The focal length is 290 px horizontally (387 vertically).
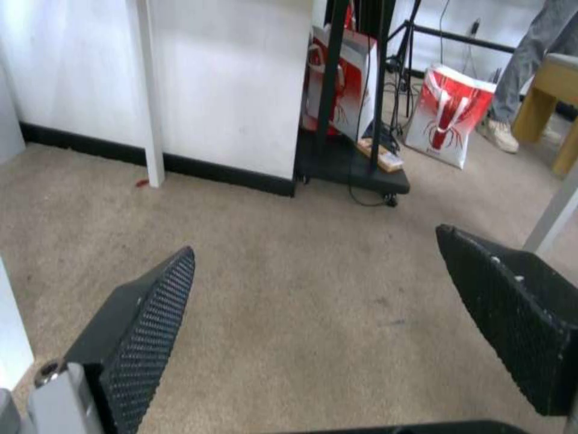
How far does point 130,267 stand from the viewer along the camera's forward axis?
0.670 m

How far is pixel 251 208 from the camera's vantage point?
2.960 ft

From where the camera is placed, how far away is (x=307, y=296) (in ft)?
2.313

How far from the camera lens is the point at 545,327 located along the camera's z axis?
68mm

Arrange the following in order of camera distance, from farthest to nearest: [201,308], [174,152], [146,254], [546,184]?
[546,184] > [174,152] > [146,254] > [201,308]

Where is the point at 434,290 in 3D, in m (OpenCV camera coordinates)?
(0.389, 0.134, 0.798)

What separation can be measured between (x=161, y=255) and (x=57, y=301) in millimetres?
213

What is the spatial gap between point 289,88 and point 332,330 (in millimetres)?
517

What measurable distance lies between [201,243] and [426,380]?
57.7 centimetres

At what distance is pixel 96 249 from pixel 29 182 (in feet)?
1.079

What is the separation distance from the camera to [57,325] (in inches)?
21.64

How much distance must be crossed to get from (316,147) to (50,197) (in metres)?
0.807

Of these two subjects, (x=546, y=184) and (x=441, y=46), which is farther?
(x=441, y=46)

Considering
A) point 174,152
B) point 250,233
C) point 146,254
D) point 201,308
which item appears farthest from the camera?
point 174,152

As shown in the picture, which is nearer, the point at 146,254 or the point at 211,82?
the point at 146,254

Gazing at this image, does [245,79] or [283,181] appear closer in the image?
[245,79]

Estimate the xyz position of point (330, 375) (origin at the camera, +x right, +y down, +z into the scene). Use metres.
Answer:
(0.077, 0.223, 0.578)

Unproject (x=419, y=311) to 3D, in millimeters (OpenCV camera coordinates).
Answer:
(321, 164, 736)

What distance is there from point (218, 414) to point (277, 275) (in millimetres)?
296

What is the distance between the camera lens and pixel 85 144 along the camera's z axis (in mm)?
935

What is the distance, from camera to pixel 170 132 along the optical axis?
0.910m

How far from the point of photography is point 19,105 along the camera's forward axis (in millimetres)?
896

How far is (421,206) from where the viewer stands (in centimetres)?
110.1
